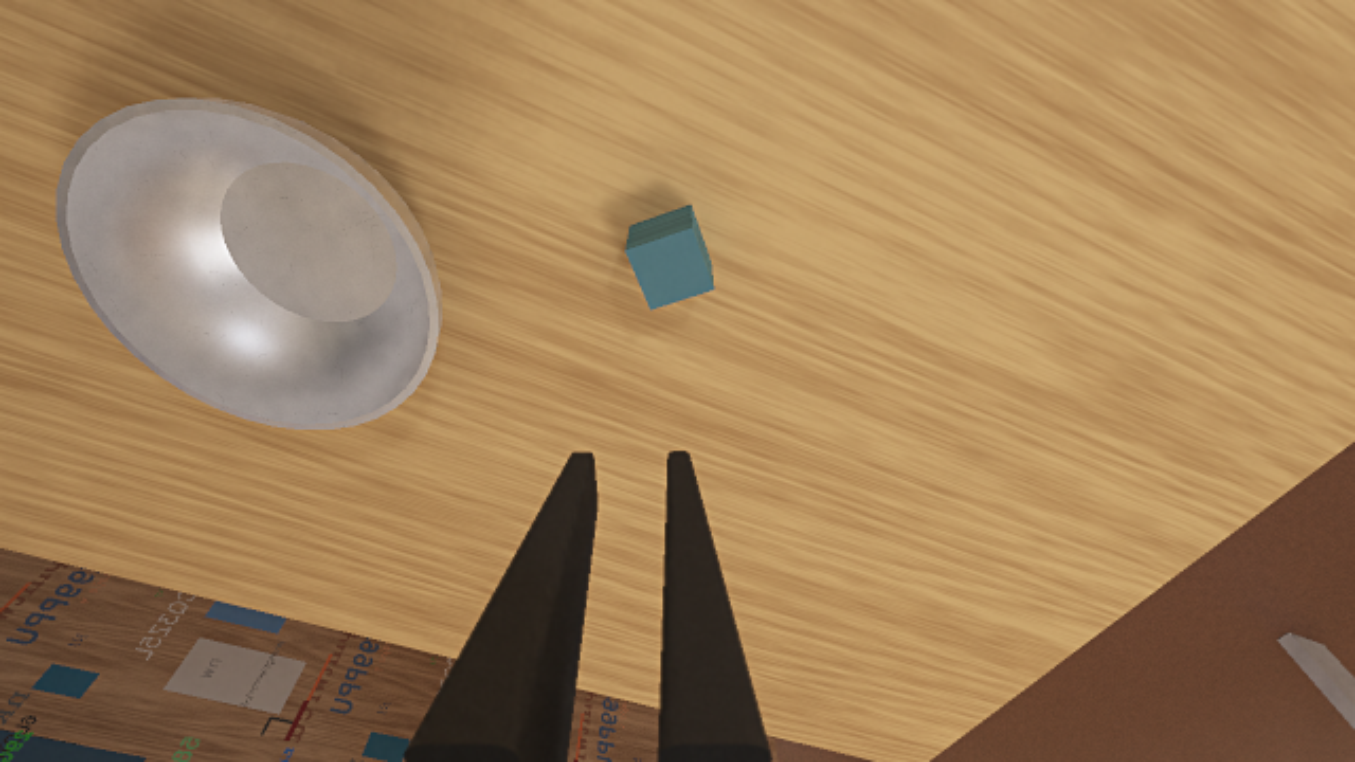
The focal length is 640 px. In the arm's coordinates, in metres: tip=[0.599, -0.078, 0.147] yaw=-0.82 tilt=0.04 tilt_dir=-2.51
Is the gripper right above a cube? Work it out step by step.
Cube: pixel (670, 257)
Going straight down, the gripper lands at: (652, 270)
Error right in the image ≈ 0.006 m
Error up in the image ≈ 0.005 m
Image right, in the arm's axes = (cos(yaw), sin(yaw)) = (cos(-0.82), sin(-0.82)) = (0.682, -0.731)
Image up, in the arm's axes = (-sin(yaw), cos(yaw)) = (0.731, 0.682)
Move = error right × image right + error up × image up = 0.006 × (0.682, -0.731) + 0.005 × (0.731, 0.682) = (0.008, -0.001) m
Target = tip + move = (0.599, -0.078) + (0.008, -0.001) = (0.607, -0.079) m
Length of the move = √(0.008² + (-0.001)²) = 0.008 m
Lined up (within 0.02 m)? 0.008 < 0.02, so yes
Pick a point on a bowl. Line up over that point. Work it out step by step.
Bowl: pixel (250, 261)
Going straight down, the gripper lands at: (652, 270)
Error right in the image ≈ -0.155 m
Error up in the image ≈ -0.005 m
Image right, in the arm's axes = (cos(yaw), sin(yaw)) = (cos(-0.82), sin(-0.82)) = (0.682, -0.731)
Image up, in the arm's axes = (-sin(yaw), cos(yaw)) = (0.731, 0.682)
Move = error right × image right + error up × image up = -0.155 × (0.682, -0.731) + (-0.005) × (0.731, 0.682) = (-0.109, 0.110) m
Target = tip + move = (0.599, -0.078) + (-0.109, 0.110) = (0.490, 0.032) m
Length of the move = √((-0.109)² + 0.110²) = 0.155 m
Lined up to begin with (within 0.02 m)? 0.155 ≥ 0.02, so no
